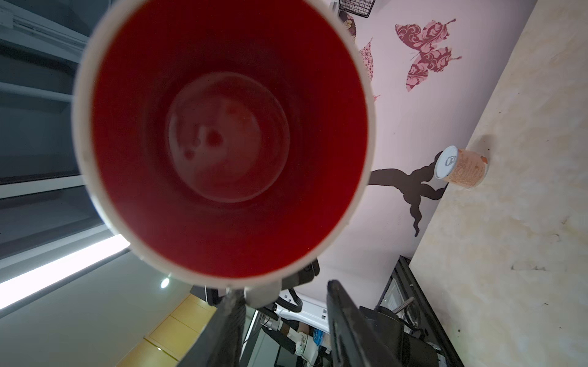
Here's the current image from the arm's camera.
depth to the spot at pixel <495, 43> (centimetres) ... 52.8
the spot at pixel <77, 265> camera range (centimetres) ... 59.8
depth to the spot at pixel <388, 315> (centimetres) ... 36.2
distance from camera to the spot at pixel <358, 288> (centimetres) ... 71.5
the spot at pixel <422, 199> depth (from camera) (centimetres) ... 62.4
camera depth of the spot at pixel <399, 81> (centimetres) ... 60.0
the spot at pixel <375, 210> camera distance (centimetres) ... 66.6
straight-line distance the spot at pixel <422, 199> to the spot at pixel <388, 315> (centimetres) ... 38.6
